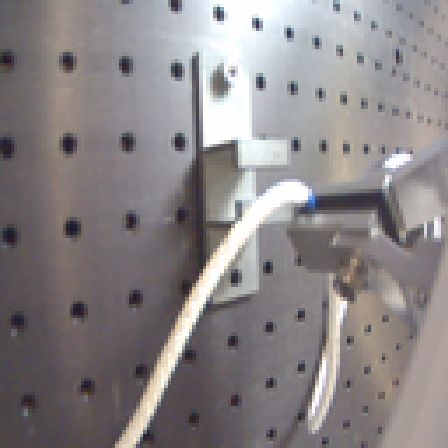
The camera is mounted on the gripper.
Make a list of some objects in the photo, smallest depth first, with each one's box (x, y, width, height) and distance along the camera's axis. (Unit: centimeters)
1. metal pegboard: [0, 0, 448, 448], 13.8 cm
2. silver metal bracket: [196, 52, 94, 252], 16.0 cm

